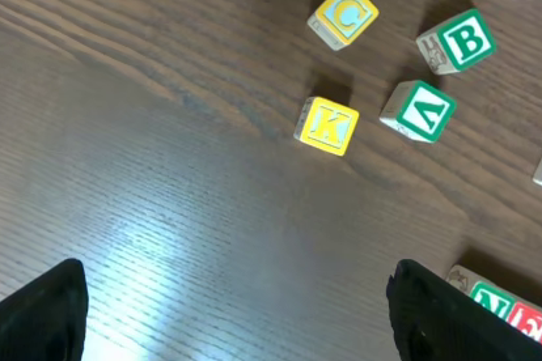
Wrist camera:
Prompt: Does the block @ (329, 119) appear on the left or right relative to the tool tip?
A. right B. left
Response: A.

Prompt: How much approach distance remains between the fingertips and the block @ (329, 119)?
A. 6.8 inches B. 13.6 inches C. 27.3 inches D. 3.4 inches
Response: A.

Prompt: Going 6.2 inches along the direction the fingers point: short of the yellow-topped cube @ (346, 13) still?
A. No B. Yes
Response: B.

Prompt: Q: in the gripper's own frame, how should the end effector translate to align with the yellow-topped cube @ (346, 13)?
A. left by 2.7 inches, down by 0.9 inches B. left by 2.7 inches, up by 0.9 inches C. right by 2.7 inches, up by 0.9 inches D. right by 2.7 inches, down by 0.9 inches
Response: C.

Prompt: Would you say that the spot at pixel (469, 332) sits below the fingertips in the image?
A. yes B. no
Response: A.

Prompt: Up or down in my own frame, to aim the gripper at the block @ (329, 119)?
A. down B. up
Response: A.

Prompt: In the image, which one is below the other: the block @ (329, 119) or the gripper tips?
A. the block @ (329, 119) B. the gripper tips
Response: B.

